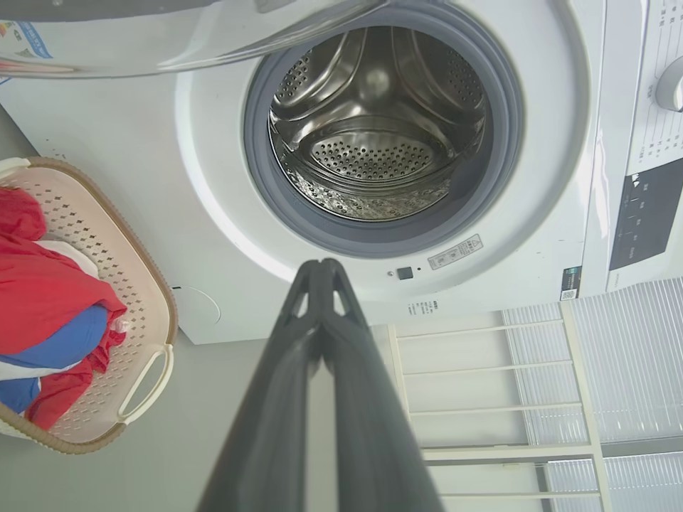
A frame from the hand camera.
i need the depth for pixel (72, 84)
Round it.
Estimated at 40cm.

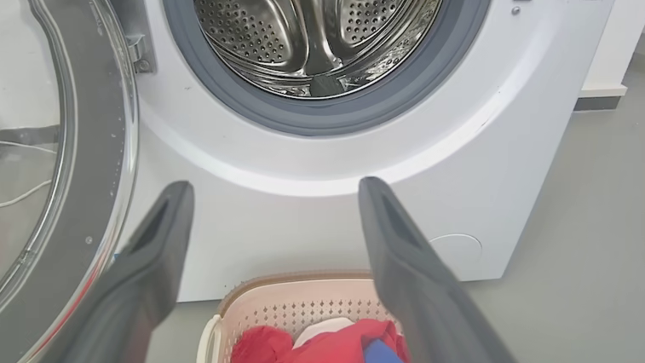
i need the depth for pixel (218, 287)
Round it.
Estimated at 63cm.

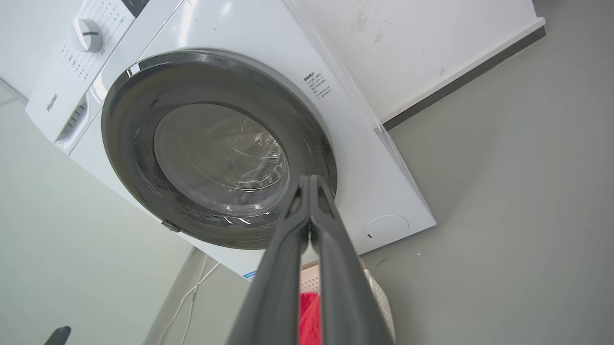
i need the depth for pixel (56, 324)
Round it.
Estimated at 85cm.

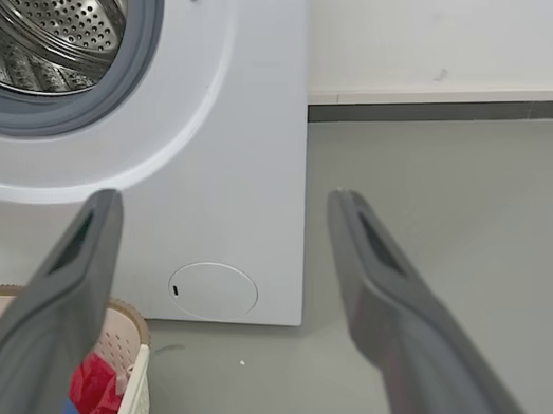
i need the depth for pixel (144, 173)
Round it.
Estimated at 55cm.

